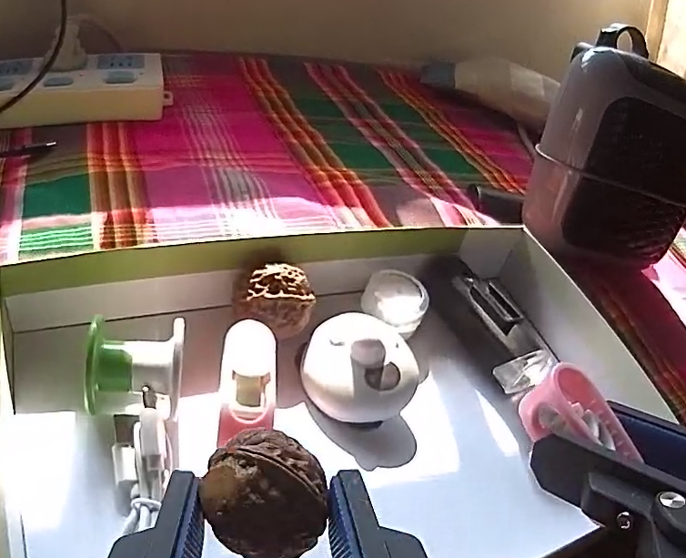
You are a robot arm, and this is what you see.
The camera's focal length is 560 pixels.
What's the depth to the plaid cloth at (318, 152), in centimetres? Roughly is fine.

It's roughly 36 cm from the lens.

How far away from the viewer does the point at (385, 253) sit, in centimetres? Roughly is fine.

The camera is 25 cm from the point at (385, 253).

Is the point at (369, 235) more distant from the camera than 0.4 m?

No

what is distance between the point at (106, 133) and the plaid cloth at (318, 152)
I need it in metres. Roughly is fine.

Approximately 0.14 m.

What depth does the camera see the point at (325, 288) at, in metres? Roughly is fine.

I'd estimate 0.24 m.

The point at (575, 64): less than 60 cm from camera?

Yes

